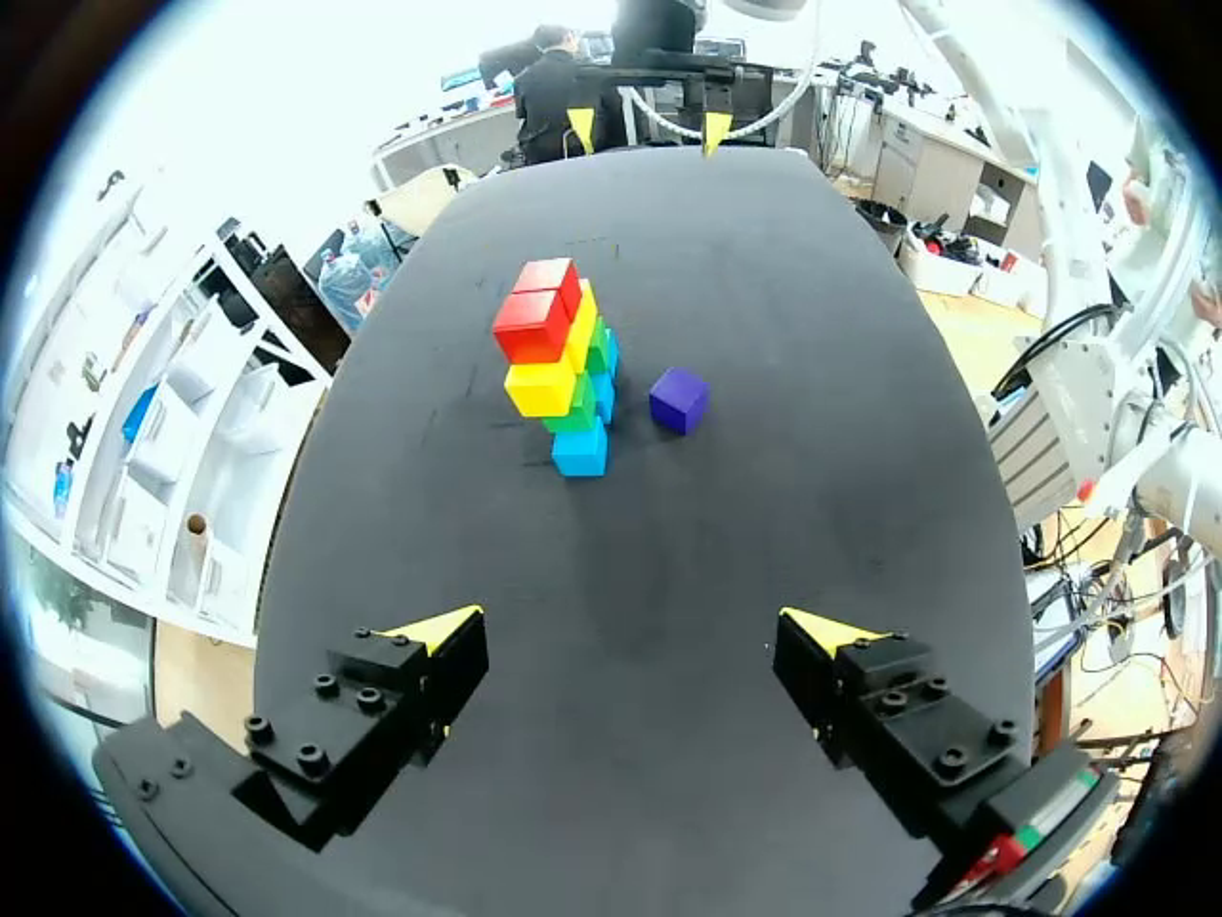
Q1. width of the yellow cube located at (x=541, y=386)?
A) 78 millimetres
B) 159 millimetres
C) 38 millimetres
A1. C) 38 millimetres

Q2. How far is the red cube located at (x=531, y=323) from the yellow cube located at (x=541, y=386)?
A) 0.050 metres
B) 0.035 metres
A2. B) 0.035 metres

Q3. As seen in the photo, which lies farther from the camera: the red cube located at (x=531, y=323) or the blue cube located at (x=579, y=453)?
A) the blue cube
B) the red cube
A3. A) the blue cube

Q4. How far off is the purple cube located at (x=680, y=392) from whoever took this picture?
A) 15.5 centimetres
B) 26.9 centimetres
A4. B) 26.9 centimetres

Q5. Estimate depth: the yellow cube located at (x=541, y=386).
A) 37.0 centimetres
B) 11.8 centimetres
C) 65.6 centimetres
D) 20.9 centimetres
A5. D) 20.9 centimetres

